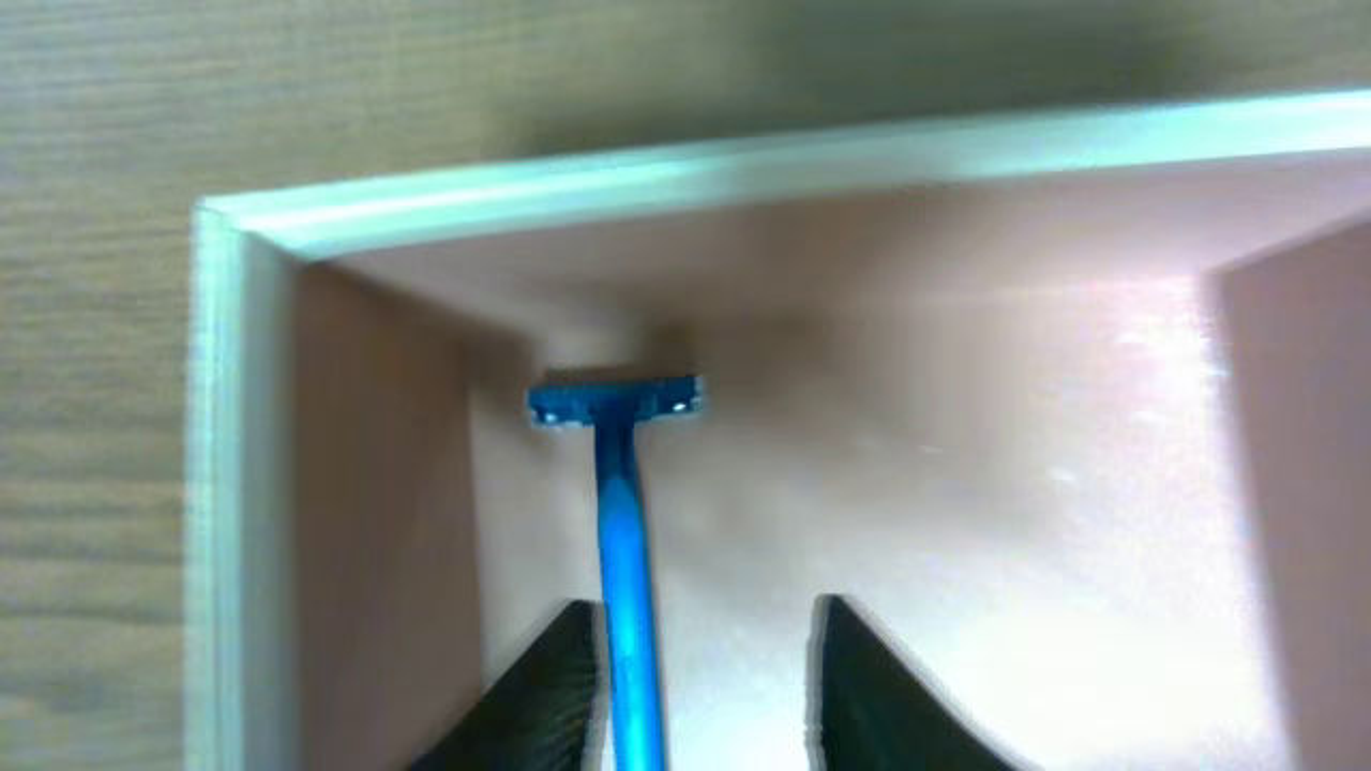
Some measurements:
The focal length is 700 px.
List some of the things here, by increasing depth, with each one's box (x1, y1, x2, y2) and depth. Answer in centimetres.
blue razor: [527, 377, 705, 771]; 16.8 cm
white box: [186, 92, 1371, 771]; 17.0 cm

